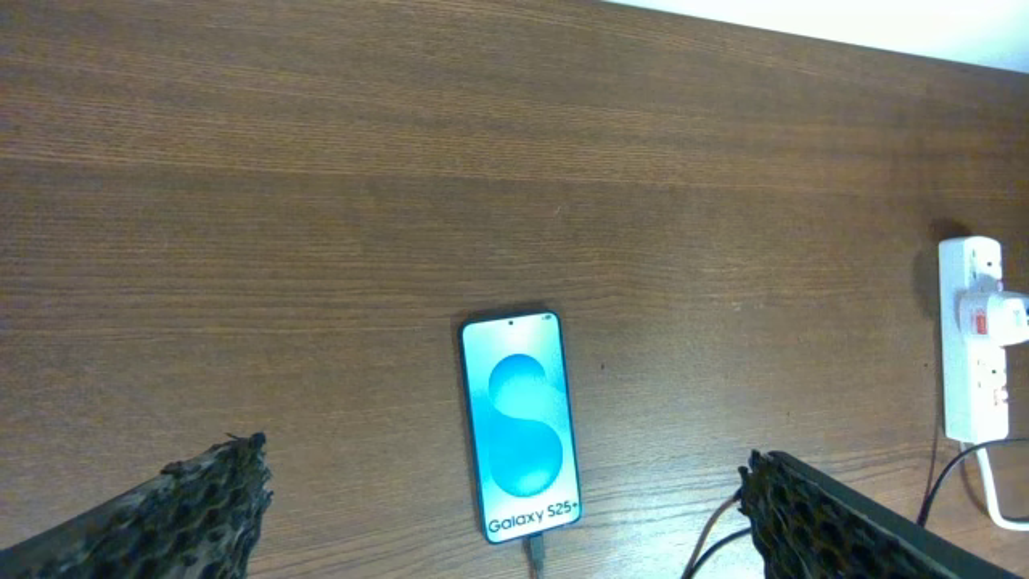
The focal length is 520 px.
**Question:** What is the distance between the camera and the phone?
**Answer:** 37.2 cm.

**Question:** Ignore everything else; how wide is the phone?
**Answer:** 7.4 cm.

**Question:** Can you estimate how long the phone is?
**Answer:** 15.6 cm.

